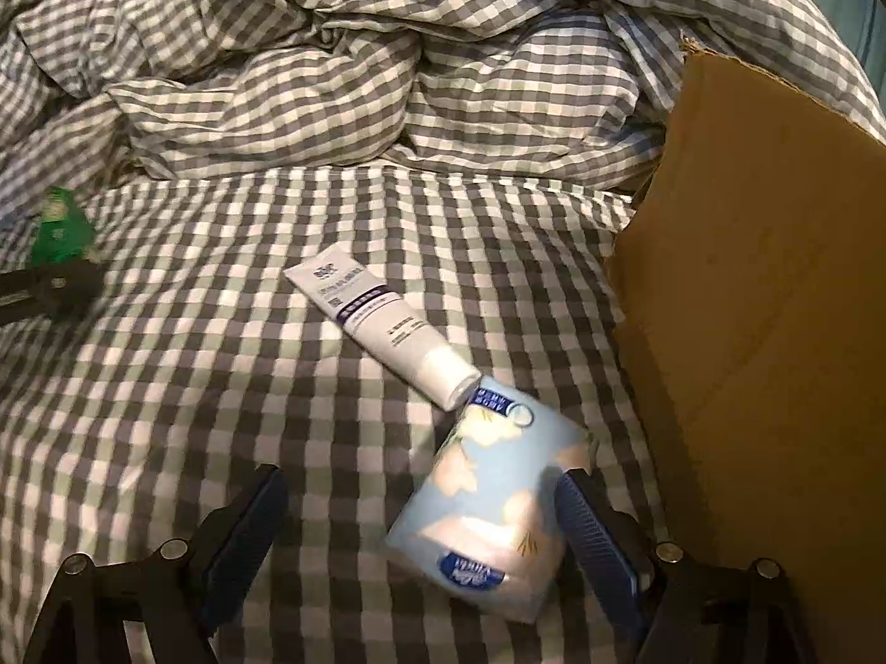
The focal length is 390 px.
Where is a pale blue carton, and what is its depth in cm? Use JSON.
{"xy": [479, 529], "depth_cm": 10.2}
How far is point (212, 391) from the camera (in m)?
0.142
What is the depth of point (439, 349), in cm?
14.8
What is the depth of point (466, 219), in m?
0.229
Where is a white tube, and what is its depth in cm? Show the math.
Position in the image: (331, 278)
Opposite edges: (363, 346), (404, 301)
Size in the image = sqrt((404 - 363)**2 + (346 - 301)**2) = 61 px
Physical size ~ 2.6 cm
Depth = focal length * physical size / size in the image = 390 * 2.6 / 61 = 16.6 cm
